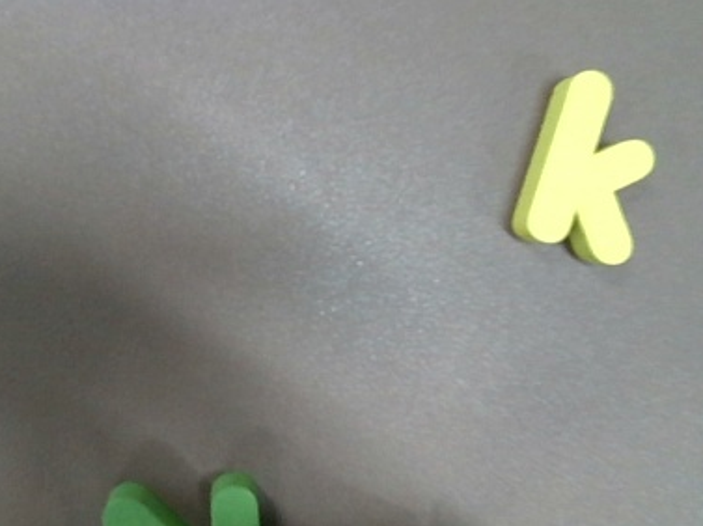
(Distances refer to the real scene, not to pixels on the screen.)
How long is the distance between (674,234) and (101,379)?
0.118 m

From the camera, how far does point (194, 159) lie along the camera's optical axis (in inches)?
5.32

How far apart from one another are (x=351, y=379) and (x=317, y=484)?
0.072 feet

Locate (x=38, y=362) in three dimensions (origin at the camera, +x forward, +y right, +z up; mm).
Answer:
(130, -59, -19)

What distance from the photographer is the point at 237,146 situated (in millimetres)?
137

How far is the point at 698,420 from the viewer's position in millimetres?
158

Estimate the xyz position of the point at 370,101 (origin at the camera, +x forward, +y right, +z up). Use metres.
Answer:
(0.142, 0.003, 0.031)

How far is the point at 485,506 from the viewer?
0.488 ft

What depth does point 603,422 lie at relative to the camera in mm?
154

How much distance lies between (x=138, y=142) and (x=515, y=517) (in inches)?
4.18

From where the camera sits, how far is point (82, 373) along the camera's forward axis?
0.432 feet

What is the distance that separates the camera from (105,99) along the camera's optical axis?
131 millimetres

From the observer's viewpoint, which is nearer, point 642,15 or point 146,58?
point 146,58

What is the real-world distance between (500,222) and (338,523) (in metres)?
0.068

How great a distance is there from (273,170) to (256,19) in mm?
28

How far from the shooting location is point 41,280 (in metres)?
0.130

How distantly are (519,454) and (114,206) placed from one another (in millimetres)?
94

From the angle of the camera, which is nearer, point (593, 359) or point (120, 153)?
point (120, 153)

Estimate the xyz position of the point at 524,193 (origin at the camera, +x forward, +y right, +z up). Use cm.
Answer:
(14.5, 3.3, 1.3)

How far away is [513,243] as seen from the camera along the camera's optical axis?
0.149 metres
